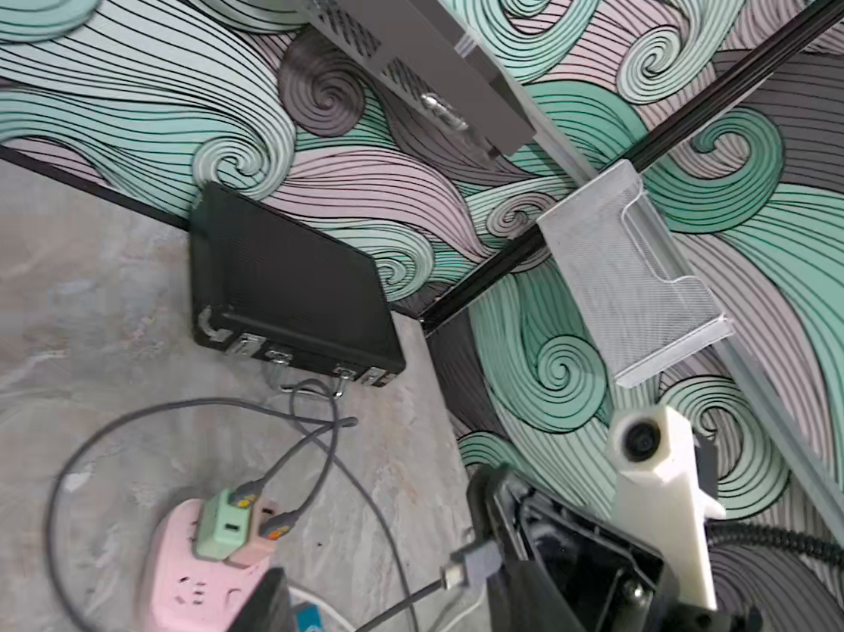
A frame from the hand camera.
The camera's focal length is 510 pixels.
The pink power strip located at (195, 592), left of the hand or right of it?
Going by the photo, left.

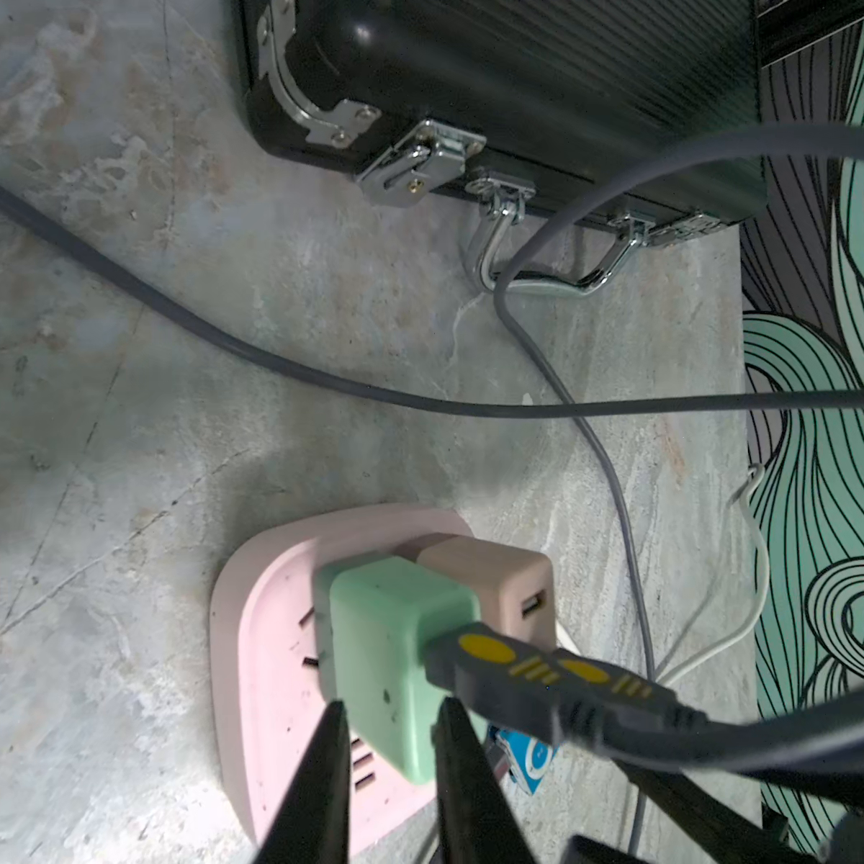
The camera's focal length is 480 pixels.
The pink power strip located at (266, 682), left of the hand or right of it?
Going by the photo, left.

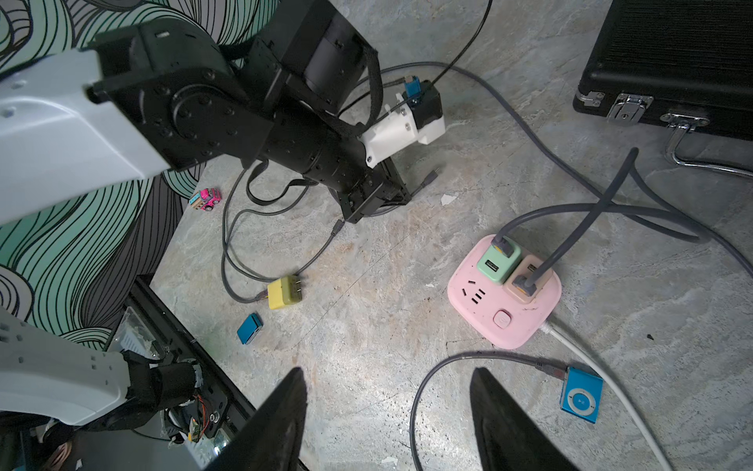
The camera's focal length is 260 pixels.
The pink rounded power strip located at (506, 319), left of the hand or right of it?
Going by the photo, right.

